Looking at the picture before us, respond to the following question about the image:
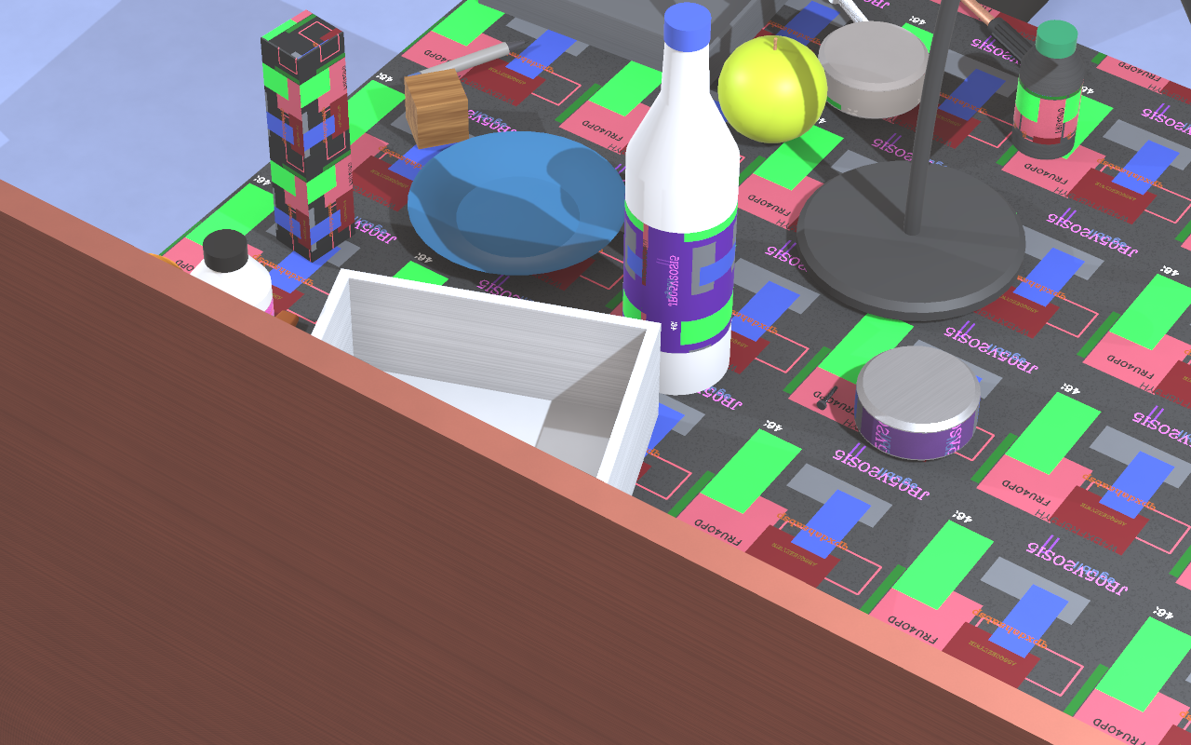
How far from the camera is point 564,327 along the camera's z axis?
2.17 metres

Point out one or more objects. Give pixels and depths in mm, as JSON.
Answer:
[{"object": "bottle", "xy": [683, 213], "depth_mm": 2111}, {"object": "plate", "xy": [517, 203], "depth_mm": 2367}]

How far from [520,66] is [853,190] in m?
0.30

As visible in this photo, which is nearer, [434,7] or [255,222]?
[255,222]

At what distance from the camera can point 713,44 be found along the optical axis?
96.64 inches

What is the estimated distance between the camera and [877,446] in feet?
7.16

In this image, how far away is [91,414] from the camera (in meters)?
1.83

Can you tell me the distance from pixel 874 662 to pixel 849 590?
560 mm

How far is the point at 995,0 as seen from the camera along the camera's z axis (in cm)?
359.4

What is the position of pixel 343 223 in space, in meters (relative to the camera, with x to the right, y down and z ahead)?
(-0.183, -0.108, 2.328)

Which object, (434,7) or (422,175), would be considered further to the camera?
(434,7)

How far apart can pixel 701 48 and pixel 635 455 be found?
0.928ft

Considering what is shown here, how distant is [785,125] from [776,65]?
0.148 ft

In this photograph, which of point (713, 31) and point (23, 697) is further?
point (713, 31)

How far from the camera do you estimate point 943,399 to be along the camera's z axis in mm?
2176

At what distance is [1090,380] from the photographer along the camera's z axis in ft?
7.35

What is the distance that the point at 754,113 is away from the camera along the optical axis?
238.0 centimetres

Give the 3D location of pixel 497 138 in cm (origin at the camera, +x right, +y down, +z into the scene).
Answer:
(-7.4, -17.6, 239.9)
